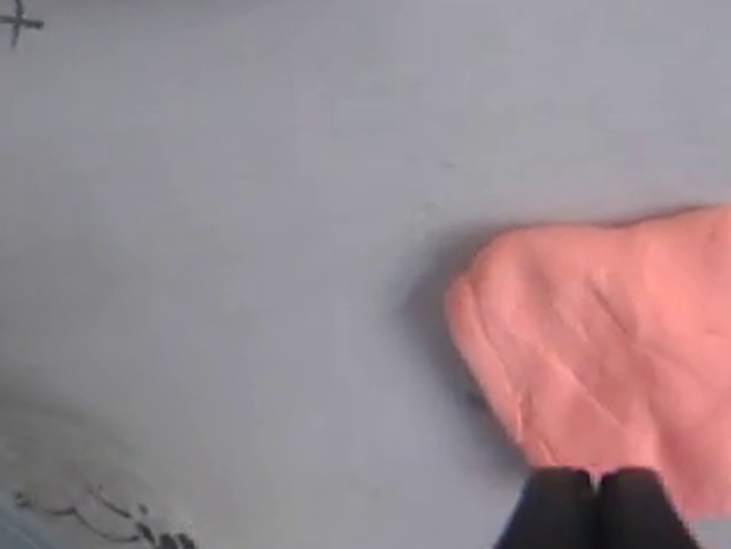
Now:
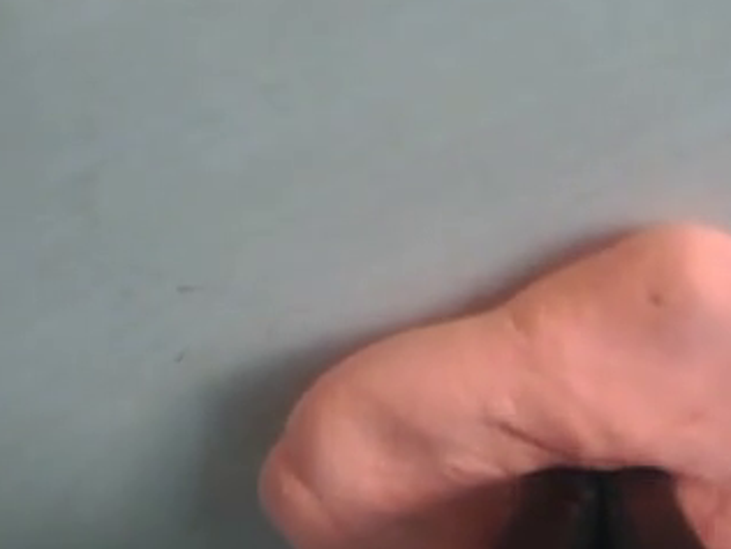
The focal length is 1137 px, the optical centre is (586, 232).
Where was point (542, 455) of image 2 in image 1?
[612, 326]
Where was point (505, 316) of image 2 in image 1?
[621, 230]
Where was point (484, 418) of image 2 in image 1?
[586, 278]
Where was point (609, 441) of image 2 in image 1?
[657, 327]
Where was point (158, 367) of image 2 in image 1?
[414, 207]
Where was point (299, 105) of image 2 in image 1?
[547, 76]
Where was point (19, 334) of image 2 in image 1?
[349, 161]
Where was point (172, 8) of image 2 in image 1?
[500, 2]
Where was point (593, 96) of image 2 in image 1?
[712, 122]
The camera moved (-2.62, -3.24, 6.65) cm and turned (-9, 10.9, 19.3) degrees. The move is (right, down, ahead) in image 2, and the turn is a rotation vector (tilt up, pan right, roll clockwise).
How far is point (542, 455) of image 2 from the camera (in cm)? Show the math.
Same point in image 1: (612, 326)
Lens distortion: small
With the camera's turn undone = (612, 326) rotated by (9, -10.9, -19.3) degrees = (398, 172)
Shift in y = 172 - 455 = -283 px
Pixels from centre = 172 - 232 = -60 px
Depth = (focal length * move down - pixels from centre * move ahead) / shift = (1137 * (-3.24) - (-60) * 6.65) / (-283) = (-3683.88 - (-399)) / (-283) = -3284.88 / (-283) = 11.6 cm
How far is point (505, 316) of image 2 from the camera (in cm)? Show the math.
Same point in image 1: (621, 230)
Lens distortion: small
With the camera's turn undone = (621, 230) rotated by (9, -10.9, -19.3) degrees = (373, 77)
Shift in y = 77 - 316 = -239 px
Pixels from centre = 77 - 232 = -155 px
Depth = (focal length * move down - pixels from centre * move ahead) / shift = (1137 * (-3.24) - (-155) * 6.65) / (-239) = (-3683.88 - (-1030.75)) / (-239) = -2653.13 / (-239) = 11.1 cm
